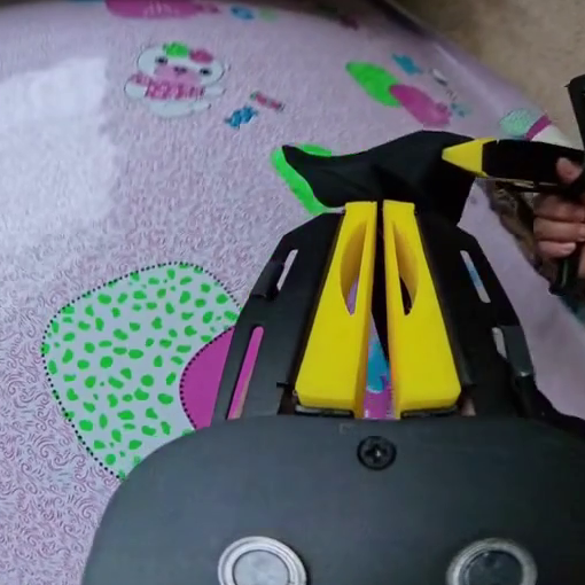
1. From where this photo was taken, how far away is pixel (313, 388)? A rough figure will do.
I'd say 0.07 meters.
2. Which lies at a shorter distance from the camera: pixel (212, 12) or pixel (265, 124)?
pixel (265, 124)
3. Distance from pixel (317, 140) to pixel (207, 15)? A rough figure will do.
0.31 meters
4. Report the point-to-point distance between pixel (313, 388) and pixel (265, 124). A rough figure will do.
Best guess: 0.36 meters.
5. Tell me how far into the scene pixel (317, 140) sits, measured from the camera. A rough figure will do.
Roughly 0.37 meters from the viewpoint.
6. What's the depth of pixel (229, 45) in this frame? A rough figure will do.
Roughly 0.39 meters.
